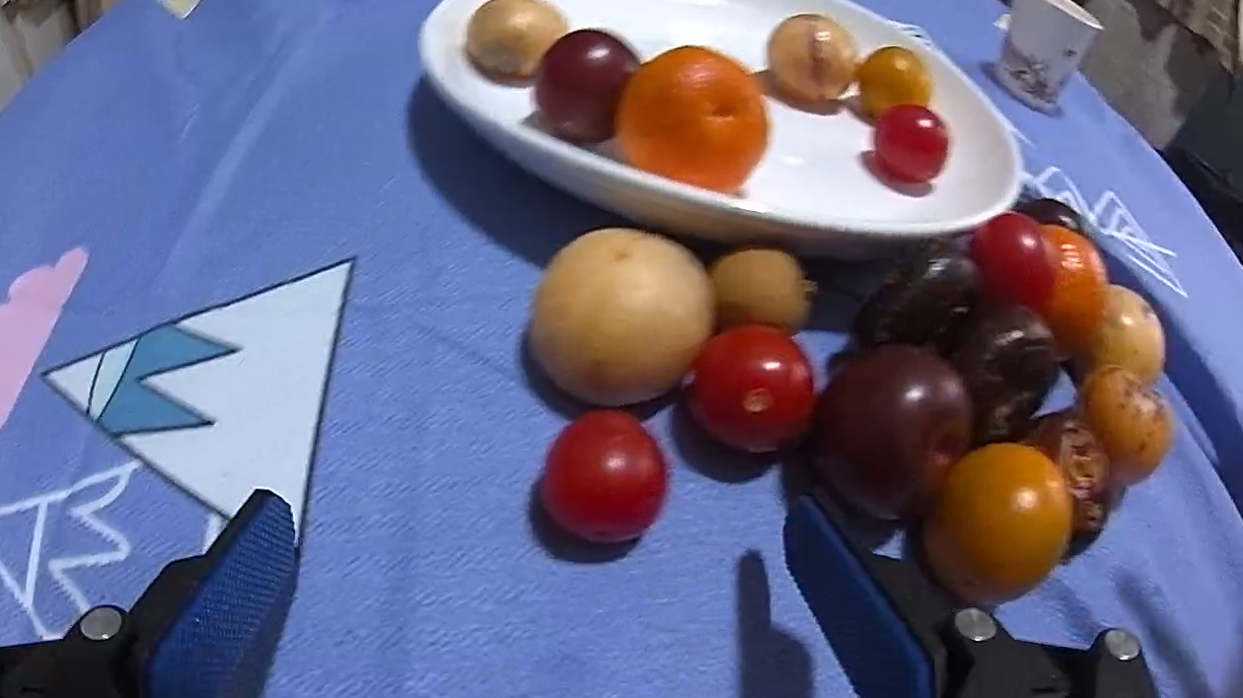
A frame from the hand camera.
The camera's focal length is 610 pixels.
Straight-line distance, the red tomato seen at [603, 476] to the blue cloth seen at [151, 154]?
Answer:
0.240 metres
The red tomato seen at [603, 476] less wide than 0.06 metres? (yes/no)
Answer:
yes
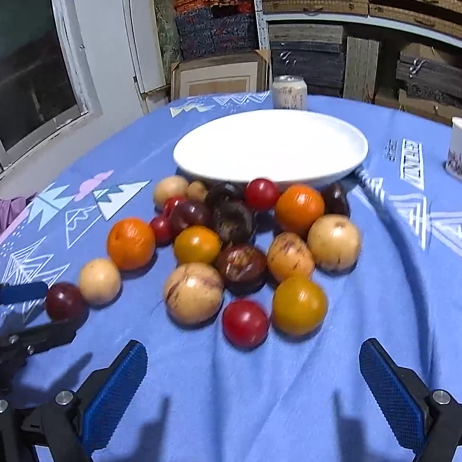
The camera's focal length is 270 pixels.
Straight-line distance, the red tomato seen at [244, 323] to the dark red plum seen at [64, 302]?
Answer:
0.151 metres
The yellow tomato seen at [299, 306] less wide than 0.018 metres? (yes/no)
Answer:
no
